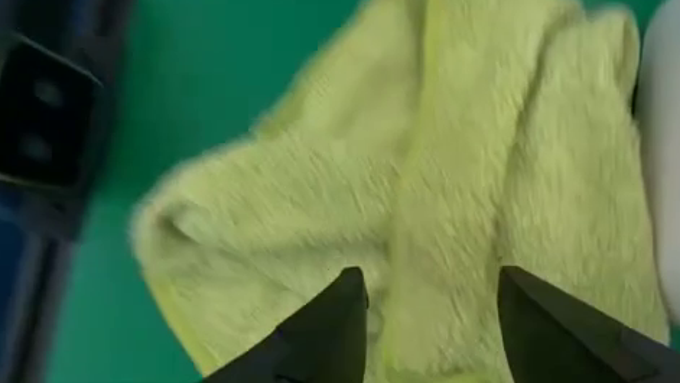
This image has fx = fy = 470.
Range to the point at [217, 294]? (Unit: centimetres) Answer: Roughly 16.5 cm.
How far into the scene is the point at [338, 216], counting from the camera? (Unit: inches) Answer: Approximately 5.9 in.
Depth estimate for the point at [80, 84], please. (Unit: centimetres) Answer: The point at [80, 84] sits about 17.1 cm away.
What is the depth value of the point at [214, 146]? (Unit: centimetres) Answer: 18.5 cm.
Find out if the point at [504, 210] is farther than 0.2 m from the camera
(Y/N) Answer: N.
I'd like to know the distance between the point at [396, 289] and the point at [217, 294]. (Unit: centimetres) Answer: roughly 6.2 cm
